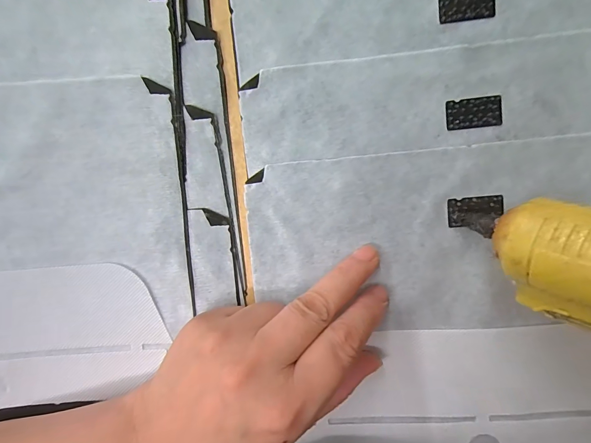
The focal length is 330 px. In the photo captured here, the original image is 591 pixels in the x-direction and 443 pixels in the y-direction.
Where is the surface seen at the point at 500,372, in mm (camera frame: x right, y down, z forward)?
(115, 85, 200)

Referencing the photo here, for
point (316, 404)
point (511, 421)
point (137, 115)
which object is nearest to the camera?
point (316, 404)

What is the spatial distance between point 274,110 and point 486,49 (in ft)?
0.385

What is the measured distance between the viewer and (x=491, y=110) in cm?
19.2

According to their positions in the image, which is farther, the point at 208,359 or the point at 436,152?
the point at 436,152

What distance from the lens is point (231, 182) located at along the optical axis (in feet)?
0.638

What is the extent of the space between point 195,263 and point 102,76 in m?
0.117

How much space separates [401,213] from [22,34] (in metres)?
0.233

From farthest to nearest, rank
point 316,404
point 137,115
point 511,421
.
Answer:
point 511,421 > point 137,115 > point 316,404

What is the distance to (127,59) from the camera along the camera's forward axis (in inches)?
6.92

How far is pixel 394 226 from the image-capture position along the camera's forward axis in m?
0.197

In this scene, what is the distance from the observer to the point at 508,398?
0.202m

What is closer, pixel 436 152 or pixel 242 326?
pixel 242 326

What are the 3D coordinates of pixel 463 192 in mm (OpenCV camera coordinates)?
(92, -16, 195)

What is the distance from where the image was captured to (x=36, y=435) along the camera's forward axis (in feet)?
0.535

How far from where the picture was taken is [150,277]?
192mm

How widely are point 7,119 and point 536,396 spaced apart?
337 mm

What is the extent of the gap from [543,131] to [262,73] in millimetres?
156

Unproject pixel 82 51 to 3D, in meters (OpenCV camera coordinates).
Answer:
(-0.118, -0.094, 0.174)

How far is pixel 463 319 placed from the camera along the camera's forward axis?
19.9cm

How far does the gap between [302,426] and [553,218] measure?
0.136m

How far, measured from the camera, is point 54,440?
0.159m
